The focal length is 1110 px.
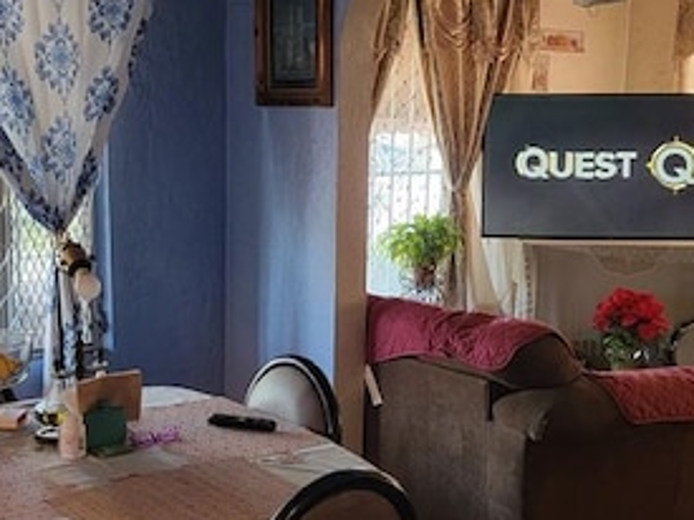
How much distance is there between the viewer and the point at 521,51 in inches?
237

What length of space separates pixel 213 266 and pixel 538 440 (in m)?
1.56

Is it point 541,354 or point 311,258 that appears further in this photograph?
point 311,258

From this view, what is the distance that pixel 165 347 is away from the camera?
13.7ft

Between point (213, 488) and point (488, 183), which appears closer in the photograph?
point (213, 488)

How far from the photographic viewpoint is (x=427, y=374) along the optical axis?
3572 mm

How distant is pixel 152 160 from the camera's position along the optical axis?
13.2 feet

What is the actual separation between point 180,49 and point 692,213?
9.04ft

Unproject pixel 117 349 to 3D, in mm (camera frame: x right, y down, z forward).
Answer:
(-853, 332, 4055)

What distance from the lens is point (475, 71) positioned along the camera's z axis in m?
5.83

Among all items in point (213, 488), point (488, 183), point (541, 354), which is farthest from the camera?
point (488, 183)

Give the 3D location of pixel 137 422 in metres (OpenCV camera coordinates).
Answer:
(-0.52, 0.41, 2.73)

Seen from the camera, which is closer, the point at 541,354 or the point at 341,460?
the point at 341,460

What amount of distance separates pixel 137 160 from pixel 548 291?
251 cm

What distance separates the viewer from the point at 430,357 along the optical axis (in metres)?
3.56

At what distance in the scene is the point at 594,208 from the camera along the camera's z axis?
5.54 metres

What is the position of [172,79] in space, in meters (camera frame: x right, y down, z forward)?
(-0.64, -0.66, 4.04)

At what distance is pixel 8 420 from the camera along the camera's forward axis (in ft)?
8.73

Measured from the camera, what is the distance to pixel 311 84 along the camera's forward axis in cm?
376

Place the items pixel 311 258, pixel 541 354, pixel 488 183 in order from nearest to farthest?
pixel 541 354 → pixel 311 258 → pixel 488 183

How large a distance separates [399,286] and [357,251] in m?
2.04

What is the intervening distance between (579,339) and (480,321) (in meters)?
2.35

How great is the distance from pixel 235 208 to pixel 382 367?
0.88 m
